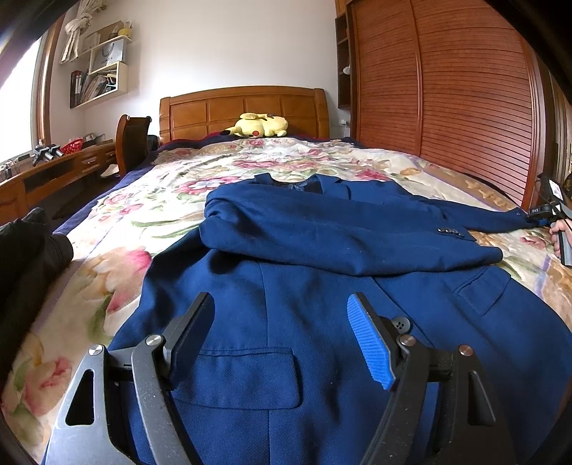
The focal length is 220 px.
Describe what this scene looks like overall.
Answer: This is a bedroom with a large bed covered in a floral sheet, with dark blue clothing spread out across it. A yellow soft toy sits near the wooden headboard, and there is a wooden slatted wardrobe on the right. Shelves hang on the pale wall to the left, above a wooden desk or table.
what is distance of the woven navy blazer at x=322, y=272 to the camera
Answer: 21.7 cm
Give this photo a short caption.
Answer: Navy garment laid on a floral bed
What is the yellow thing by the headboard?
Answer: A soft toy
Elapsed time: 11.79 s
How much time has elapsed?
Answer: The elapsed time is 11.79 s.
